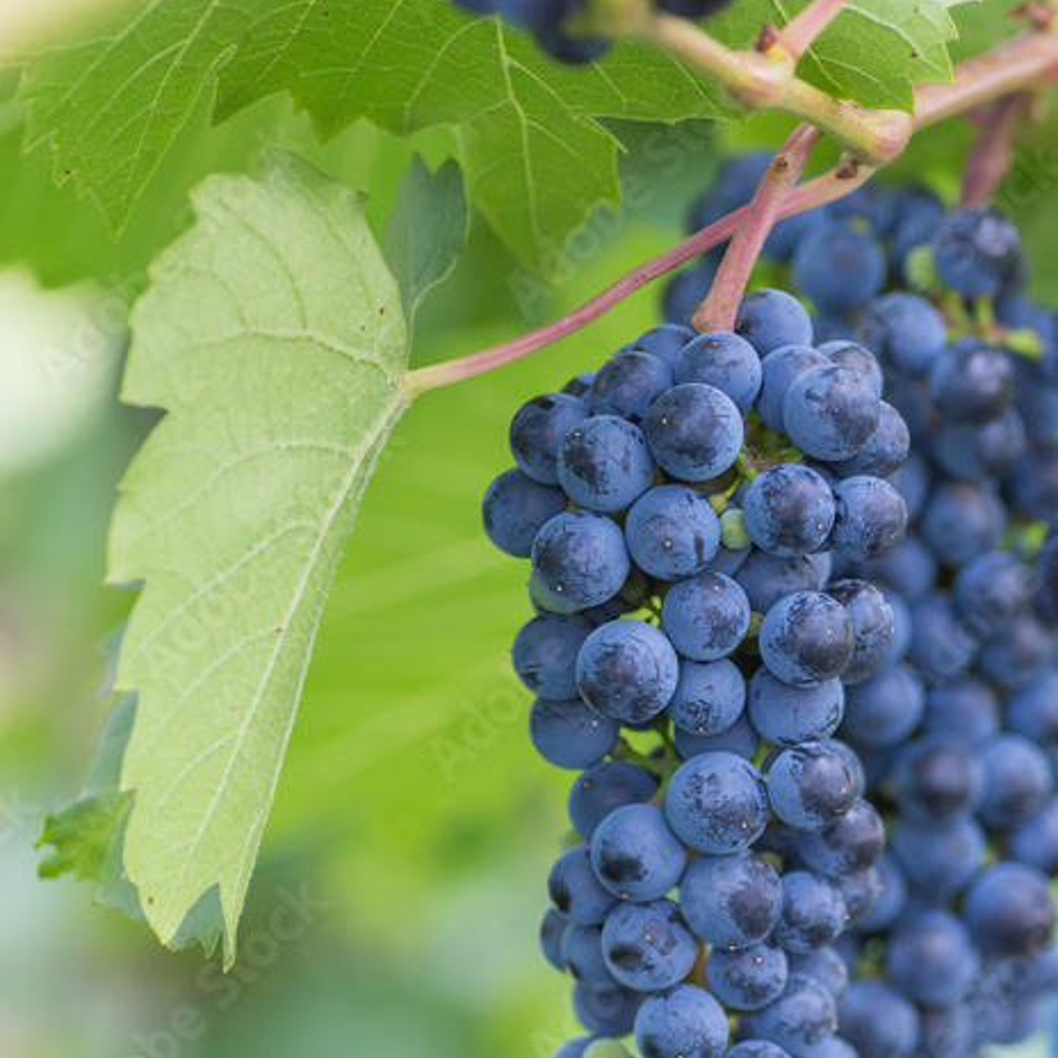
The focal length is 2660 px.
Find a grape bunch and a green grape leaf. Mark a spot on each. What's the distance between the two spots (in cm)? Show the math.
Grape bunch: pixel (815, 831), depth ≈ 36.6 cm
Green grape leaf: pixel (240, 511), depth ≈ 35.4 cm
Offset in the image plane ≈ 8.8 cm
Depth offset = 36.6 - 35.4 = 1.2 cm
Distance = √(offset in the image plane² + depth offset²) = √(8.8² + 1.2²) = 8.9 cm
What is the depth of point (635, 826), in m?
0.35
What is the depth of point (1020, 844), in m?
0.43
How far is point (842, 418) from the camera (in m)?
0.35
